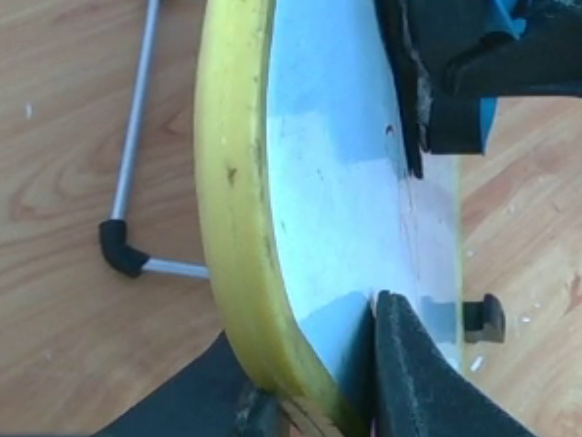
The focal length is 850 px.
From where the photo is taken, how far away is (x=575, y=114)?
46.6cm

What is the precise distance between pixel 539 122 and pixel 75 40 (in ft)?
0.805

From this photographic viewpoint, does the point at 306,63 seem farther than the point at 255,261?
Yes

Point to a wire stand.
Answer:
(138, 144)

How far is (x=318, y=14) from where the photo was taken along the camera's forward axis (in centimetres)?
11.8

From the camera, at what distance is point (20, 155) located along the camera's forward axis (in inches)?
13.03

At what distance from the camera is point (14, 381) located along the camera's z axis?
0.970 feet

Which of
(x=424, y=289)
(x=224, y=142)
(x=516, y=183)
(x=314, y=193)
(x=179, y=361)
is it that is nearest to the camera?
(x=224, y=142)

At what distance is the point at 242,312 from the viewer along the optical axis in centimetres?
9.1

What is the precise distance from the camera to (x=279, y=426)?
0.100m

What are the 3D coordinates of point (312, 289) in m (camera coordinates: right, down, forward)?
(0.003, 0.009, 0.105)

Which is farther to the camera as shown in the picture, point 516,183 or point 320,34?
point 516,183

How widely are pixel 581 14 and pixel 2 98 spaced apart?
0.241 m

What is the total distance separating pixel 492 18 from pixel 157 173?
0.204 m

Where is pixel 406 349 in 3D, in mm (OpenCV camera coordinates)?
(15, 17, 110)

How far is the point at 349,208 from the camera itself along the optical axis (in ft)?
0.432

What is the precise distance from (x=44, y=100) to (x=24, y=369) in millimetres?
110

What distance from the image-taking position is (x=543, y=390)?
0.378 m
